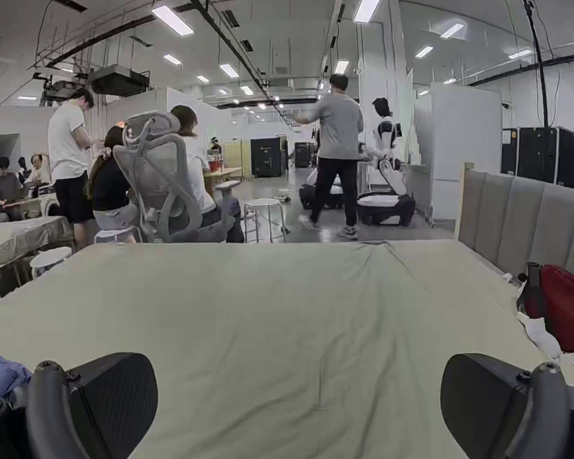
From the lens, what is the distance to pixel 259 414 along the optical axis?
356 mm

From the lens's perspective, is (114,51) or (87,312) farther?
(114,51)

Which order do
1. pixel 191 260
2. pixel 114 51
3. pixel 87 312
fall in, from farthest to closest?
pixel 114 51 > pixel 191 260 > pixel 87 312

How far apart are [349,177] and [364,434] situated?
102.39 inches

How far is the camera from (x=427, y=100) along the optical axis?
2638mm

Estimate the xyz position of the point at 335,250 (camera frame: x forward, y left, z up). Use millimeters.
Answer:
(1049, -202, -86)

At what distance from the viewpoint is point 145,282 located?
81.2cm

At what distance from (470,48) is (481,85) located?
1.177 meters

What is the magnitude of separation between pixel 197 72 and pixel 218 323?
823.3 cm

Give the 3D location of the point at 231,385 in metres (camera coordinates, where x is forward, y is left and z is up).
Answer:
(0.418, 0.107, -0.293)

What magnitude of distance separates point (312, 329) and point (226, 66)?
7684mm

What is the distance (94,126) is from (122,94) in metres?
1.216

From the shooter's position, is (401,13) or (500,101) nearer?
(500,101)

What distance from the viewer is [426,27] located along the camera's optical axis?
4.629 m

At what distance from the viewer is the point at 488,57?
4.727m

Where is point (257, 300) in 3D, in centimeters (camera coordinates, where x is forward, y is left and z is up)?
(71.0, 8.5, -20.2)

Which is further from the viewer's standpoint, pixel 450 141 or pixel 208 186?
pixel 450 141

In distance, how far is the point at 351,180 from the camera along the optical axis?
2.686 metres

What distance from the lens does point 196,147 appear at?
1418mm

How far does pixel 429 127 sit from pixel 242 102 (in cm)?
592.6

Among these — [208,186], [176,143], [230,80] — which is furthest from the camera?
[230,80]

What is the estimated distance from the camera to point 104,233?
153.4 centimetres

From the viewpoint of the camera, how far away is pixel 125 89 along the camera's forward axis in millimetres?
5309
